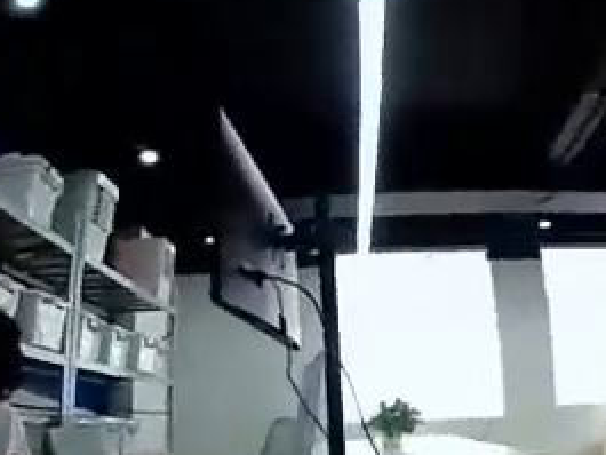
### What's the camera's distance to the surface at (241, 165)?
about 90.8 cm

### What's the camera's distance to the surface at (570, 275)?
about 473.1 cm

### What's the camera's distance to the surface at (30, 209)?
about 188.4 cm

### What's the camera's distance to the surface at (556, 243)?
about 491.7 cm

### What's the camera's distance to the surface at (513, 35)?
about 254.4 cm

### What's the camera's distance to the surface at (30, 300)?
about 180.1 cm

